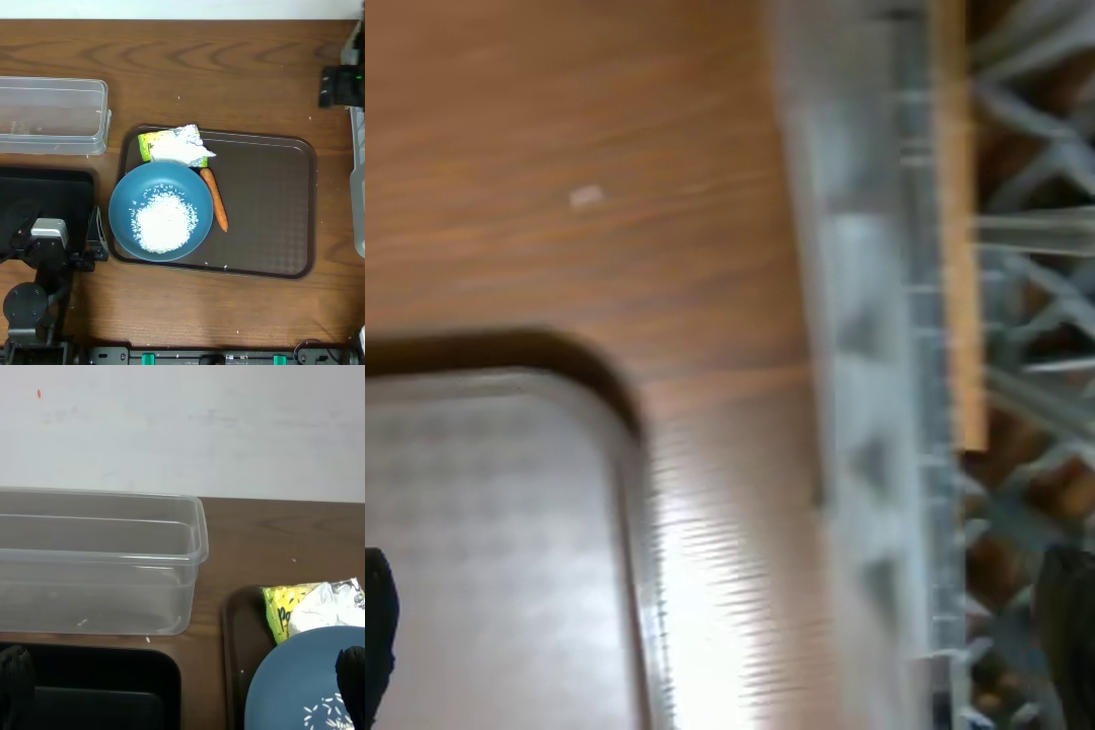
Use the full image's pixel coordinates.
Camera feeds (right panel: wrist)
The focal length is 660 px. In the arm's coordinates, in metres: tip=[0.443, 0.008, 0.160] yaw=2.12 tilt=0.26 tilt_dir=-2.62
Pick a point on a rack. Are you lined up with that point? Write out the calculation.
Rack: pixel (909, 305)
Where the gripper would land: (698, 378)
Gap right in the picture ≈ 0.049 m
Gap up in the picture ≈ 0.038 m
Picture right, in the arm's axes = (cos(yaw), sin(yaw)) = (cos(2.12), sin(2.12)) = (-0.522, 0.853)
Picture up, in the arm's axes = (-sin(yaw), cos(yaw)) = (-0.853, -0.522)
Move = gap right * picture right + gap up * picture up = 0.049 * (-0.522, 0.853) + 0.038 * (-0.853, -0.522) = (-0.058, 0.022) m
New position = tip + move = (0.443, 0.008) + (-0.058, 0.022) = (0.385, 0.030) m
Length of the move = sqrt((-0.058)^2 + 0.022^2) = 0.062 m
Lined up (within 0.02 m)? 0.062 >= 0.02, so no
